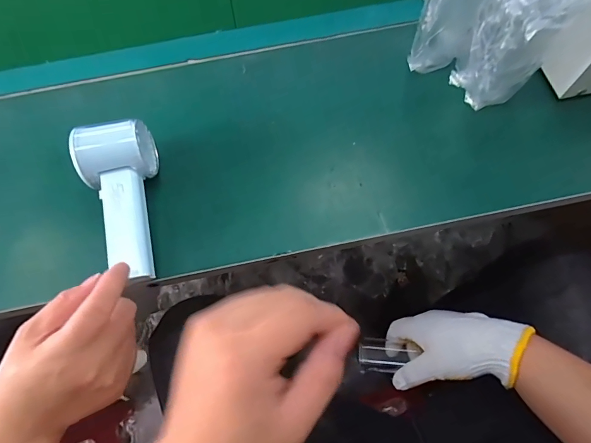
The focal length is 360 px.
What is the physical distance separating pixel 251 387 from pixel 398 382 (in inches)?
12.90

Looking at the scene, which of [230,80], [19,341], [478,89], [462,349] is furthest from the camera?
[230,80]

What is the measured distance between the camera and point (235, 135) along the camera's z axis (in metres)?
0.473

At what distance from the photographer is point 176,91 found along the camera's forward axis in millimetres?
443

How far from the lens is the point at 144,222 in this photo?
323 millimetres

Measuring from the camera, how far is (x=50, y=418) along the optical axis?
261mm

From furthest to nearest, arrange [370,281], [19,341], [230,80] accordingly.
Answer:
[370,281] > [230,80] > [19,341]

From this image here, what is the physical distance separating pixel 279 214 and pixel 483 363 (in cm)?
29.9

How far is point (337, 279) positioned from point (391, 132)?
60.6 cm

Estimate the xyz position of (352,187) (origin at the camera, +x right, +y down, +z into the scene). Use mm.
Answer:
(77, -46, 488)

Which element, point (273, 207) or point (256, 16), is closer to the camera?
point (273, 207)

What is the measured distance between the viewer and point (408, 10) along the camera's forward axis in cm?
41.1

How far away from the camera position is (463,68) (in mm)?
378

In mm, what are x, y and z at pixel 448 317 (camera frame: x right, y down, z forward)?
(184, 115, 437)

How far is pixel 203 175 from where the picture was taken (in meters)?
0.479

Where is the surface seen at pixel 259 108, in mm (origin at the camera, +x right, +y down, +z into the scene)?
(-46, -144, 461)

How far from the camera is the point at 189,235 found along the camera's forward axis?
479 millimetres

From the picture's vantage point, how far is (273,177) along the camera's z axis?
0.491 meters

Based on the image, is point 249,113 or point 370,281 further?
point 370,281

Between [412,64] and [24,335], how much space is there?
42.6 cm

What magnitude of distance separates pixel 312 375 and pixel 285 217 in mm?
318

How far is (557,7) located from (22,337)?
1.571 ft

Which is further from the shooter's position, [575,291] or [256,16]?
[256,16]
